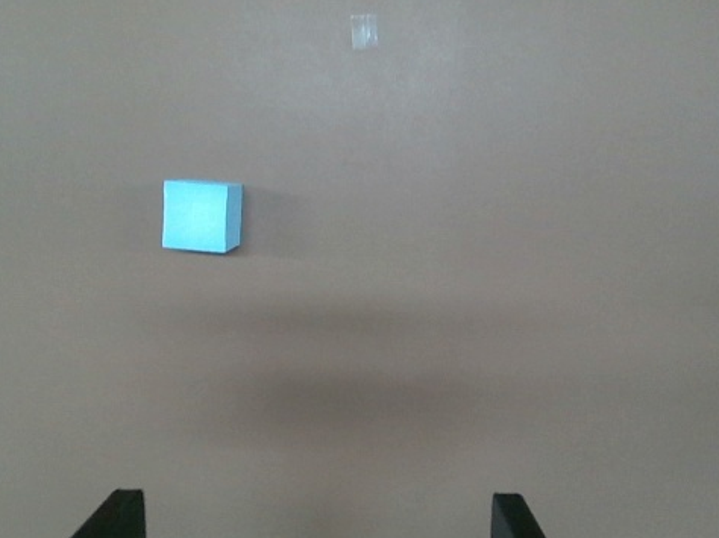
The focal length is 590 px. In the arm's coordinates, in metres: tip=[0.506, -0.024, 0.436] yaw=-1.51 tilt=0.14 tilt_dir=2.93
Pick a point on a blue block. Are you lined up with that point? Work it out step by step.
Blue block: pixel (204, 211)
Going straight down, the gripper lands at: (363, 249)
Error right in the picture ≈ -0.141 m
Error up in the picture ≈ 0.046 m
Picture right, in the arm's axes = (cos(yaw), sin(yaw)) = (cos(-1.51), sin(-1.51)) = (0.061, -0.998)
Picture up, in the arm's axes = (-sin(yaw), cos(yaw)) = (0.998, 0.061)
Move = error right × picture right + error up × picture up = -0.141 × (0.061, -0.998) + 0.046 × (0.998, 0.061) = (0.037, 0.144) m
Target = tip + move = (0.506, -0.024) + (0.037, 0.144) = (0.543, 0.120) m
Distance to move = √(0.037² + 0.144²) = 0.149 m
Lined up (within 0.02 m)? 0.149 ≥ 0.02, so no
